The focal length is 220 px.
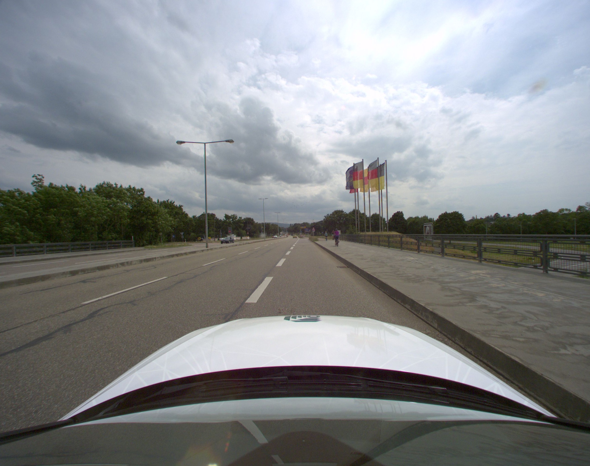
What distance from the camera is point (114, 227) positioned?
3430cm

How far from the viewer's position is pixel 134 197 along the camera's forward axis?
3339 centimetres

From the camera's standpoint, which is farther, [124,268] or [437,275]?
[124,268]

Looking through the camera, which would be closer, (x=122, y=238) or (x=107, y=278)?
(x=107, y=278)

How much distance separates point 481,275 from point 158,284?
958cm

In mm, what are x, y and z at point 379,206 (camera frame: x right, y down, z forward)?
(20015, -6182, 54911)

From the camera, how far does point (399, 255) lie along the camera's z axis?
12.0m

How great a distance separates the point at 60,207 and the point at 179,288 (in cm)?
3009

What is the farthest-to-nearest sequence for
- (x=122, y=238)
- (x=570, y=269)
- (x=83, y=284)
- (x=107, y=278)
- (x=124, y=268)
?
(x=122, y=238), (x=124, y=268), (x=107, y=278), (x=83, y=284), (x=570, y=269)

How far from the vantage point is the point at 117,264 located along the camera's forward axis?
33.2ft

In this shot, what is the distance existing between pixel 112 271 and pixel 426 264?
12.7 metres

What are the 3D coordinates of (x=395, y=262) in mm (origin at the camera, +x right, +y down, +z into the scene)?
(4100, 1278, 9351)

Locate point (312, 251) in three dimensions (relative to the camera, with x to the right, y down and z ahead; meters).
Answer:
(1.15, 1.69, 19.40)

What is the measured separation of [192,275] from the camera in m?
8.24

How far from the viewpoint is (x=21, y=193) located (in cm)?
2282

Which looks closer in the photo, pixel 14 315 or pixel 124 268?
pixel 14 315

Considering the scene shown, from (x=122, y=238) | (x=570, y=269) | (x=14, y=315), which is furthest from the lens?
(x=122, y=238)

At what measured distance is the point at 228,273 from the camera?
880 centimetres

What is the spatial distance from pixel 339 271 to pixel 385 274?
2384 mm

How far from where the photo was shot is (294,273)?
856 centimetres

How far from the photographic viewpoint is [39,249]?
21.8 metres

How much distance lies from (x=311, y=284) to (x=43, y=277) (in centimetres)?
870

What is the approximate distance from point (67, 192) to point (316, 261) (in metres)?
32.2
